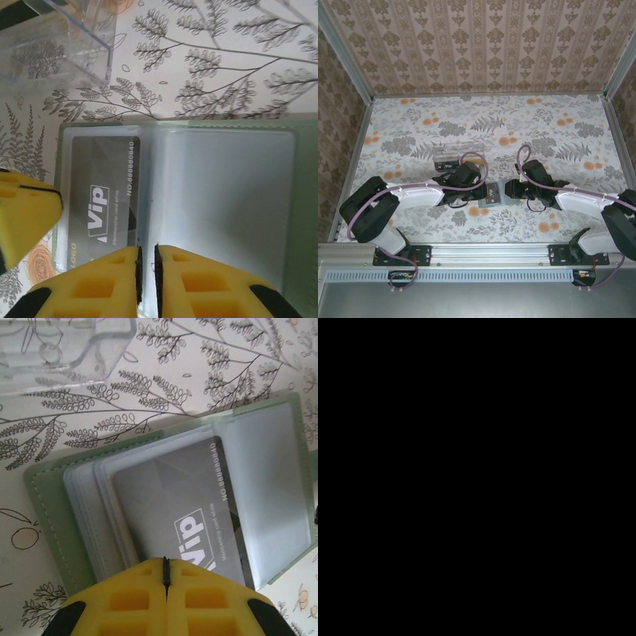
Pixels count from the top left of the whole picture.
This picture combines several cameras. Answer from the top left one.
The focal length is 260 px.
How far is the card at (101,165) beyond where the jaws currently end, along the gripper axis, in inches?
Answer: Close to 2.3 inches.
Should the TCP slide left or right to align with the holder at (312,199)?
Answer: I'm going with right.
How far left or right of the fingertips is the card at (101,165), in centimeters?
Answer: Around 2.5 centimeters to the left.
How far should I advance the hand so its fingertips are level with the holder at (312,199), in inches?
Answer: The holder at (312,199) is 0.4 inches ahead.
